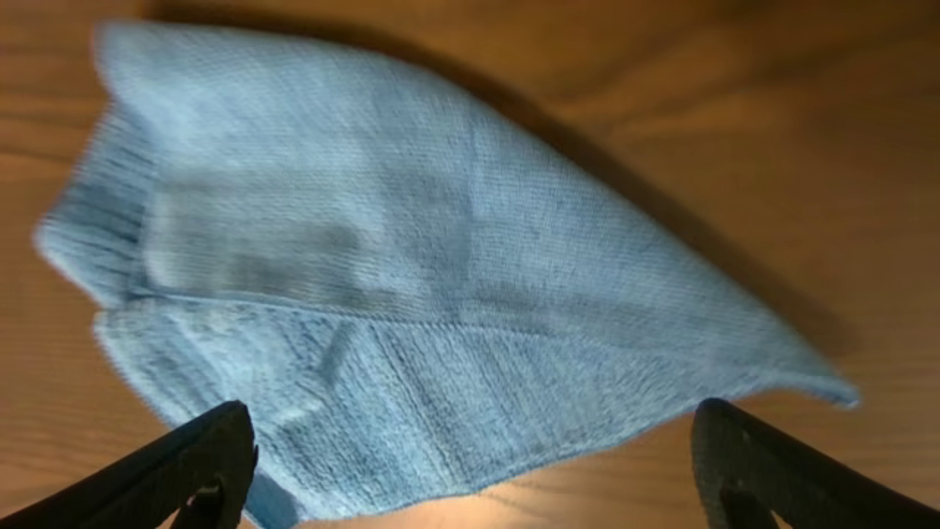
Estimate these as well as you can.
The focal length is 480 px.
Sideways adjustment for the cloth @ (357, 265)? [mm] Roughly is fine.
About 41 mm to the left, I think.

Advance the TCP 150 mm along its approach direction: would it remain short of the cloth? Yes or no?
no

